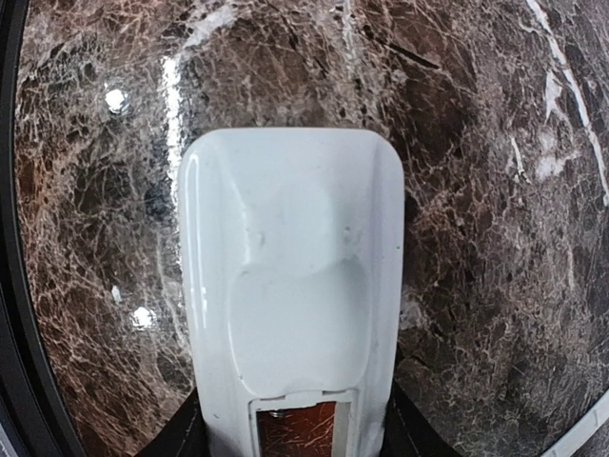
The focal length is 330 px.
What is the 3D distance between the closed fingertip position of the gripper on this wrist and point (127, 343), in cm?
5.8

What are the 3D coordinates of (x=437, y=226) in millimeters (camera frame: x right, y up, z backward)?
(43, 1, -92)

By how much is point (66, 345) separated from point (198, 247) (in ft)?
0.267

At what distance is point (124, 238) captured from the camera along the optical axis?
3.58 inches

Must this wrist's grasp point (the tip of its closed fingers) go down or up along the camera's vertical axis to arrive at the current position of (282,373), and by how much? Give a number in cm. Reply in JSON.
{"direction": "up", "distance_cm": 2.1}

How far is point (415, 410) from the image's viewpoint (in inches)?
2.86

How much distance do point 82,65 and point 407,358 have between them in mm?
147

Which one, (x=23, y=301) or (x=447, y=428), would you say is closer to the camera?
(x=447, y=428)

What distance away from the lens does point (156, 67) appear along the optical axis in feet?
0.285

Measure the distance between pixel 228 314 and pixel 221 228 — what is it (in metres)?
0.018

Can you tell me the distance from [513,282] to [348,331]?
2.72 inches

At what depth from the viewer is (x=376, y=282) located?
0.067 meters

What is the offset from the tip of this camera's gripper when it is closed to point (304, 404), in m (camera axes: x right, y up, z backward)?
(0.002, 0.012, 0.026)

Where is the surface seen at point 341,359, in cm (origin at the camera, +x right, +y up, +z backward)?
(1.0, -2.8, -6.7)

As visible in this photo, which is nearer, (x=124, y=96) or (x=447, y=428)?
(x=447, y=428)

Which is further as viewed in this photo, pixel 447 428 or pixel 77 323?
pixel 77 323

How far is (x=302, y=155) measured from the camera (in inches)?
2.46

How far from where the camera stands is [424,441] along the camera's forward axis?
64 mm

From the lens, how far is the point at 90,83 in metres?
0.087

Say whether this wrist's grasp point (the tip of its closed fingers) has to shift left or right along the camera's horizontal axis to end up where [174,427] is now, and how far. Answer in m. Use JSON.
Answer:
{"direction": "left", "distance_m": 0.031}

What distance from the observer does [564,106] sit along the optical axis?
0.290 ft

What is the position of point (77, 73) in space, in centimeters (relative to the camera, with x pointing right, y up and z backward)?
(-7.5, 5.3, -8.6)

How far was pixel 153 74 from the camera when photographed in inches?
3.42

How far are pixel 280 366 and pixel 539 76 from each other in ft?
0.420

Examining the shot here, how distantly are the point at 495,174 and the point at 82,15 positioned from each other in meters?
0.155
